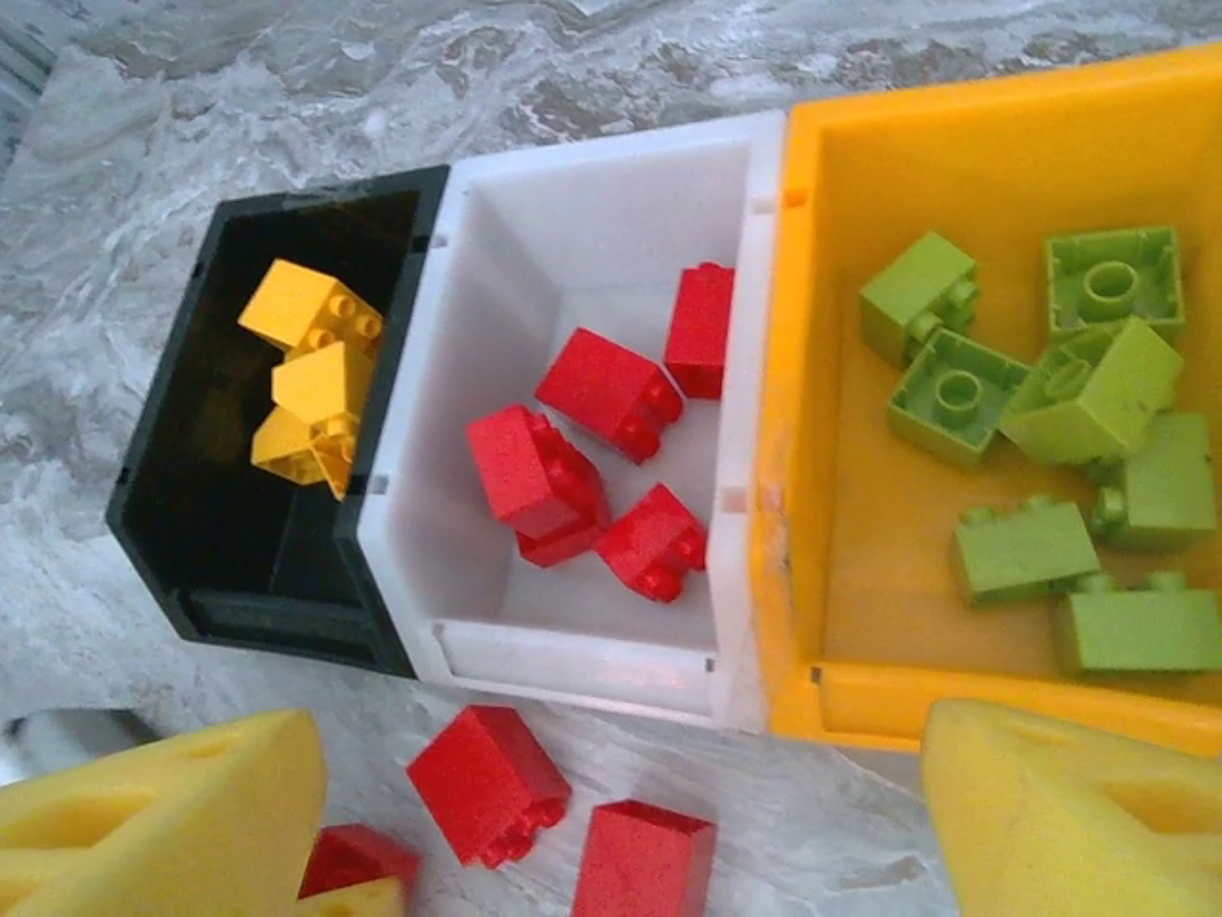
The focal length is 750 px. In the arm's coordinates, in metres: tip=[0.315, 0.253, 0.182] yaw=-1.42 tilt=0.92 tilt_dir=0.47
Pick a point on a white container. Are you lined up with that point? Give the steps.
White container: at (575, 660)
Spot straight below the gripper: (825, 763)
Error right in the image ~ -0.063 m
Error up in the image ~ 0.030 m
Image right, in the arm's axes = (cos(yaw), sin(yaw)) = (cos(-1.42), sin(-1.42)) = (0.150, -0.989)
Image up, in the arm's axes = (-sin(yaw), cos(yaw)) = (0.989, 0.150)
Move = error right * image right + error up * image up = -0.063 * (0.150, -0.989) + 0.030 * (0.989, 0.150) = (0.020, 0.067) m
Goal = tip + move = (0.315, 0.253) + (0.020, 0.067) = (0.335, 0.320) m
Distance to move = sqrt(0.020**2 + 0.067**2) = 0.070 m
Lined up (within 0.02 m)? 0.070 >= 0.02, so no
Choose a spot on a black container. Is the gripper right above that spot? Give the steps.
Black container: at (231, 575)
Spot straight below the gripper: (825, 763)
Error right in the image ~ -0.230 m
Error up in the image ~ 0.077 m
Image right, in the arm's axes = (cos(yaw), sin(yaw)) = (cos(-1.42), sin(-1.42)) = (0.150, -0.989)
Image up, in the arm's axes = (-sin(yaw), cos(yaw)) = (0.989, 0.150)
Move = error right * image right + error up * image up = -0.230 * (0.150, -0.989) + 0.077 * (0.989, 0.150) = (0.042, 0.239) m
Goal = tip + move = (0.315, 0.253) + (0.042, 0.239) = (0.357, 0.492) m
Distance to move = sqrt(0.042**2 + 0.239**2) = 0.243 m
Lined up (within 0.02 m)? 0.243 >= 0.02, so no
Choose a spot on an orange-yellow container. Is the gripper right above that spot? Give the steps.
Orange-yellow container: at (783, 480)
Spot straight below the gripper: (825, 763)
Error right in the image ~ 0.011 m (as if seen from straight overhead; perspective puts the point's pixel left of the landing spot)
Error up in the image ~ 0.063 m
Image right, in the arm's axes = (cos(yaw), sin(yaw)) = (cos(-1.42), sin(-1.42)) = (0.150, -0.989)
Image up, in the arm's axes = (-sin(yaw), cos(yaw)) = (0.989, 0.150)
Move = error right * image right + error up * image up = 0.011 * (0.150, -0.989) + 0.063 * (0.989, 0.150) = (0.064, -0.001) m
Goal = tip + move = (0.315, 0.253) + (0.064, -0.001) = (0.379, 0.252) m
Distance to move = sqrt(0.064**2 + (-0.001)**2) = 0.064 m
Lined up (within 0.02 m)? 0.064 >= 0.02, so no
